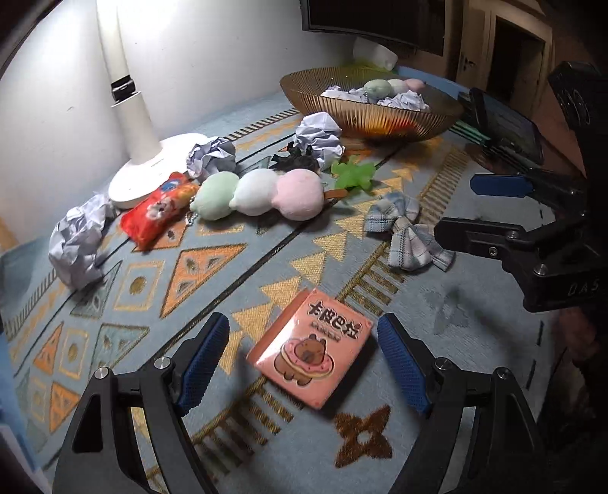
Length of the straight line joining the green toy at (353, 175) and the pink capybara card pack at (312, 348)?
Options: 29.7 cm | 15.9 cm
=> 15.9 cm
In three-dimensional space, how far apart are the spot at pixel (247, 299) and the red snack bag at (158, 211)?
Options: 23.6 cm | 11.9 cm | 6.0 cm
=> 11.9 cm
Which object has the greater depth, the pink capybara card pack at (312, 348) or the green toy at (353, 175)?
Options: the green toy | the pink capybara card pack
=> the green toy
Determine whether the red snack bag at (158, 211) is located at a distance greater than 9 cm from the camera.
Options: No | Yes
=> Yes
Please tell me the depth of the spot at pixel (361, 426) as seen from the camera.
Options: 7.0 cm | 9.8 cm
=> 9.8 cm
